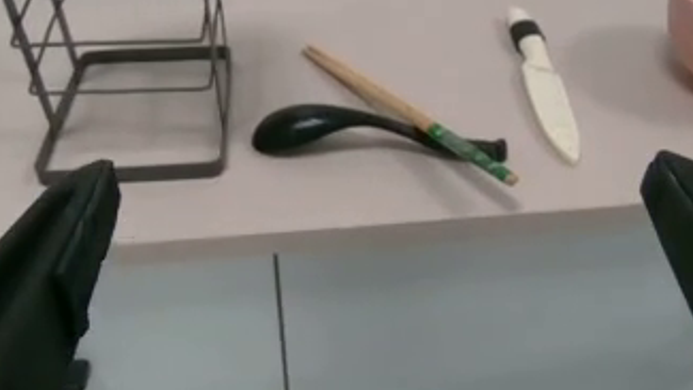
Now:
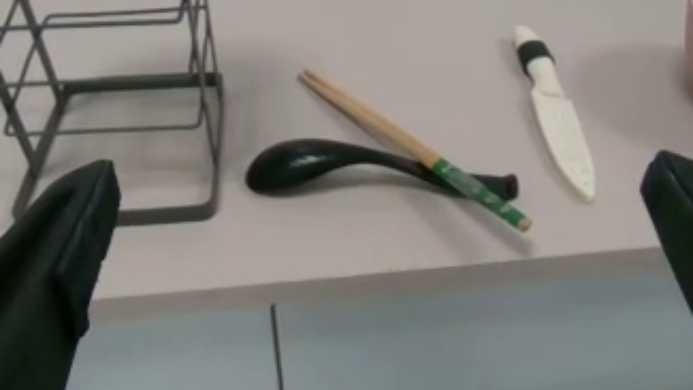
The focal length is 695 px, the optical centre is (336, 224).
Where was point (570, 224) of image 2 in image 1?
[555, 183]
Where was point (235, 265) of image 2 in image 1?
[242, 215]
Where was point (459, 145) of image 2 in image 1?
[452, 113]
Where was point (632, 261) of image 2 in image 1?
[614, 217]
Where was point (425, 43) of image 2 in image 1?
[423, 22]
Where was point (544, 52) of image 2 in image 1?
[536, 30]
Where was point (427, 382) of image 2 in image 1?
[420, 337]
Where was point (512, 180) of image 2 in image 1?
[502, 144]
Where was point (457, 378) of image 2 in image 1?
[448, 333]
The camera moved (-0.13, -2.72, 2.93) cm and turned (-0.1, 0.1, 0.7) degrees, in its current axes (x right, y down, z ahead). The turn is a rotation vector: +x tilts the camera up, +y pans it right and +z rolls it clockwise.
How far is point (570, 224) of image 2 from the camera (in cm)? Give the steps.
In image 1: (555, 183)
Lens distortion: small
Corrected for the turn = (555, 183) rotated by (0.1, -0.1, -0.7) degrees = (553, 179)
Shift in y = 179 - 224 = -45 px
Pixels from centre = 179 - 224 = -45 px
Depth = (focal length * move down - pixels from centre * move ahead) / shift = (695 * (-2.72) - (-45) * 2.93) / (-45) = (-1890.4 - (-131.85)) / (-45) = -1758.55 / (-45) = 39.1 cm
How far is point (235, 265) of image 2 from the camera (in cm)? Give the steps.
In image 1: (242, 215)
Lens distortion: small
Corrected for the turn = (242, 215) rotated by (0.1, -0.1, -0.7) degrees = (241, 215)
Shift in y = 215 - 265 = -50 px
Pixels from centre = 215 - 224 = -9 px
Depth = (focal length * move down - pixels from centre * move ahead) / shift = (695 * (-2.72) - (-9) * 2.93) / (-50) = (-1890.4 - (-26.37)) / (-50) = -1864.03 / (-50) = 37.3 cm
